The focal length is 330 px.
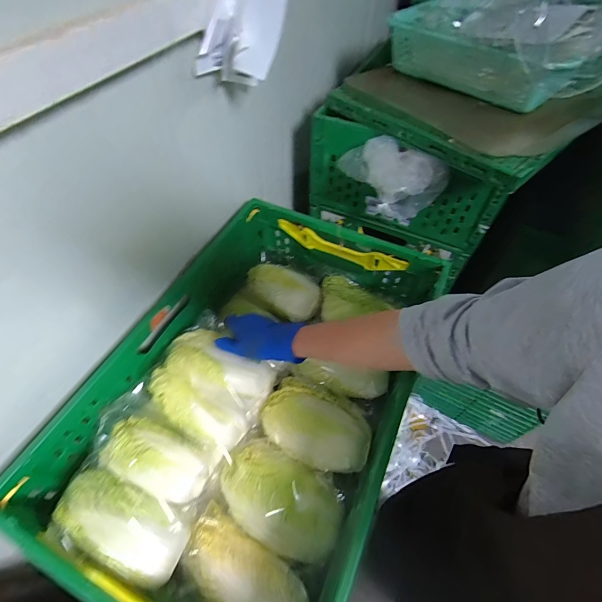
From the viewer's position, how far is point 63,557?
35.0 cm

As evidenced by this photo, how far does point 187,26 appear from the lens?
381 millimetres

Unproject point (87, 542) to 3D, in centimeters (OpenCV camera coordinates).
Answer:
(-23.6, 26.7, 36.5)

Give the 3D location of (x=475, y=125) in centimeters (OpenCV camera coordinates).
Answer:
(39.6, -39.8, 74.8)

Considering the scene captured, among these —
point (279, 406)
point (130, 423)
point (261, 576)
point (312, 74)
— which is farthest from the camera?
point (312, 74)

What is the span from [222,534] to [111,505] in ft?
0.506

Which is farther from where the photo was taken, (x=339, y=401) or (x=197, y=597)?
(x=339, y=401)

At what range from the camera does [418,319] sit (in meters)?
0.389

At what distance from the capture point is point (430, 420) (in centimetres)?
144.2

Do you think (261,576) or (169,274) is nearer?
(261,576)

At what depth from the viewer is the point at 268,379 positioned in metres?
0.551

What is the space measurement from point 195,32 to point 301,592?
0.723 meters

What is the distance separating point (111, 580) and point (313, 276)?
577 millimetres

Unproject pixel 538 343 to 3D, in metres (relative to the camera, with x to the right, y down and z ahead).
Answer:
(0.158, 0.028, 0.220)

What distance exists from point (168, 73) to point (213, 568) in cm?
62.9

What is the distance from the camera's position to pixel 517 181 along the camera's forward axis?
524 millimetres

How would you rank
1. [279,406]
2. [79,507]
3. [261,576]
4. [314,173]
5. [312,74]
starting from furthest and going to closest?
1. [312,74]
2. [314,173]
3. [279,406]
4. [261,576]
5. [79,507]

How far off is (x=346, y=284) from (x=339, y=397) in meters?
0.252

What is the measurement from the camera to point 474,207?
690 millimetres

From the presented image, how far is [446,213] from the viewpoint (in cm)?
74.1

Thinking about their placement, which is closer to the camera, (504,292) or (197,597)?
(504,292)

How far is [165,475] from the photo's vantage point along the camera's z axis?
17.46 inches

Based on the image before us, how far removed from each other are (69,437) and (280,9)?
62.7cm
